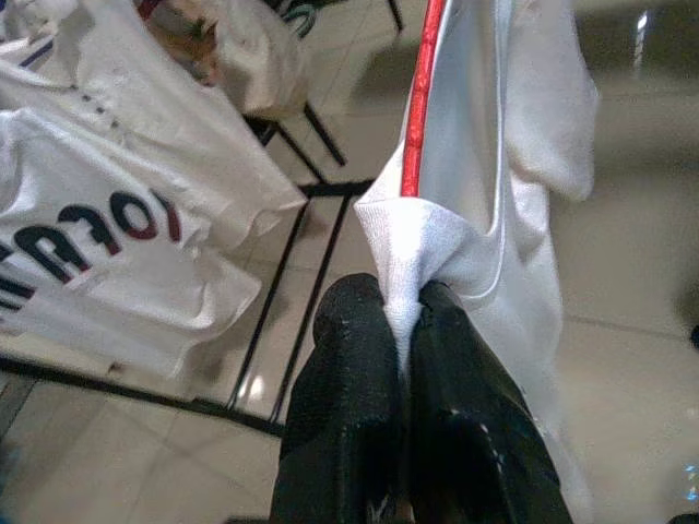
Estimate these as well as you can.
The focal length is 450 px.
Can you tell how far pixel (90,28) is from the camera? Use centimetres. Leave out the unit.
65.5
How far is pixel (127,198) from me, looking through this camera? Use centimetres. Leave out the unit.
65.4
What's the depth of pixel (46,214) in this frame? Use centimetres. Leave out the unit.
63.7
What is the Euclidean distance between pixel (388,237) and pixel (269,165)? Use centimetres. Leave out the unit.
88.3
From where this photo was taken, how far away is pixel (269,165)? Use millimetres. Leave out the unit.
919
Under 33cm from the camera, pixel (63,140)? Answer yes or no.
no
